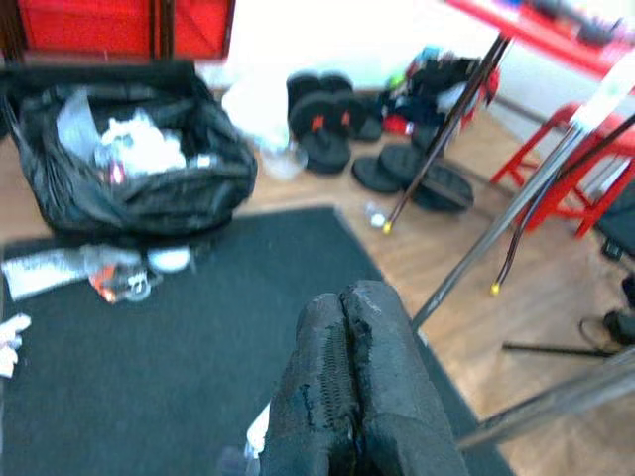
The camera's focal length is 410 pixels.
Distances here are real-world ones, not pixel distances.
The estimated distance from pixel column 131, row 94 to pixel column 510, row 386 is 48 inches.
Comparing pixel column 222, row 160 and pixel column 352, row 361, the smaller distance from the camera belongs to pixel column 352, row 361.
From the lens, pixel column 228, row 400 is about 32 inches away.
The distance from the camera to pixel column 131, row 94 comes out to 39 inches.
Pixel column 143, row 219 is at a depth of 34 inches.
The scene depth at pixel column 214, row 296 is 38 inches.
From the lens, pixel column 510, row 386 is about 42 inches away.
